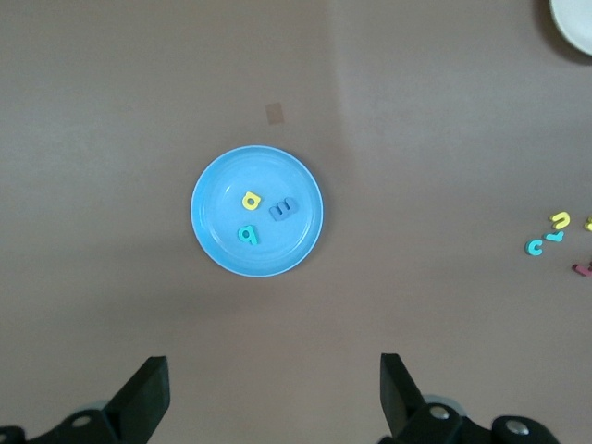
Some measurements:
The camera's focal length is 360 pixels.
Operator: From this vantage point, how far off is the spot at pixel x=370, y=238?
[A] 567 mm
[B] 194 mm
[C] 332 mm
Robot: A
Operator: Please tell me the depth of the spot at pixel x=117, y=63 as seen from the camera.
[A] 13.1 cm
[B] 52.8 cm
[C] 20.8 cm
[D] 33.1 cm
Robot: B
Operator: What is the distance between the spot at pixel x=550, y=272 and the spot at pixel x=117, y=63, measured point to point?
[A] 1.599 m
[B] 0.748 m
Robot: B
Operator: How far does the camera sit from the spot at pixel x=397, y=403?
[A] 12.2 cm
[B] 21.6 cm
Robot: A
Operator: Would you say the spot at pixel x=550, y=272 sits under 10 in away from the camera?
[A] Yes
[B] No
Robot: B
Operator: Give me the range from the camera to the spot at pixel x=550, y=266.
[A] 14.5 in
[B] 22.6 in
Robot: B
